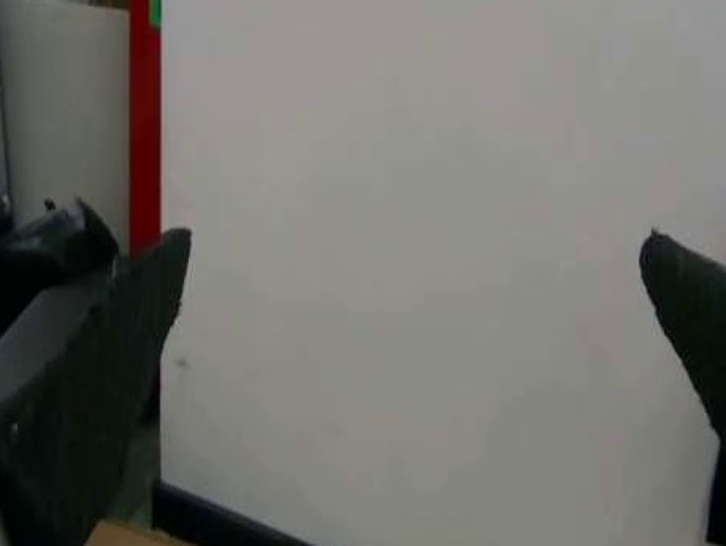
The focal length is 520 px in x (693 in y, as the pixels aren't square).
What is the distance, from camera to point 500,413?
53.6cm

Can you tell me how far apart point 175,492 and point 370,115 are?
45.8 centimetres

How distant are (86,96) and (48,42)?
0.084m

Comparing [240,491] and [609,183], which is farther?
[240,491]

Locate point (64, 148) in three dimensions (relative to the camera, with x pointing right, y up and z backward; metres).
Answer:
(-0.479, 0.150, -0.822)

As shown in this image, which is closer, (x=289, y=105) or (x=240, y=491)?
(x=289, y=105)

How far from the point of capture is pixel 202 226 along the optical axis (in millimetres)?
596

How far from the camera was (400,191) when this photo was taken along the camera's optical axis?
0.516m

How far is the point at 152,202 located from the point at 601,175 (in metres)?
0.581

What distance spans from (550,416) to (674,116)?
240 millimetres

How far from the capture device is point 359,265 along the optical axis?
0.548m

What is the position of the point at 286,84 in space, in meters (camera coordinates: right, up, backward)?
(-0.079, 0.145, -0.528)

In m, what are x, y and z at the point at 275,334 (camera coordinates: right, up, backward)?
(-0.101, -0.053, -0.597)

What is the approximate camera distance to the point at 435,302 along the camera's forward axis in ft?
1.741

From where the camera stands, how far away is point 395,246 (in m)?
0.531

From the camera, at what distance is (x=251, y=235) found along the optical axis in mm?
579

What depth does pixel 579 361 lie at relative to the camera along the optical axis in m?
0.500

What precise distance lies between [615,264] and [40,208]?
0.865 m

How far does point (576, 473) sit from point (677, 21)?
1.085 feet

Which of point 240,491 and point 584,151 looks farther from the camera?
point 240,491

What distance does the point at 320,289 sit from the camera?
1.859 ft
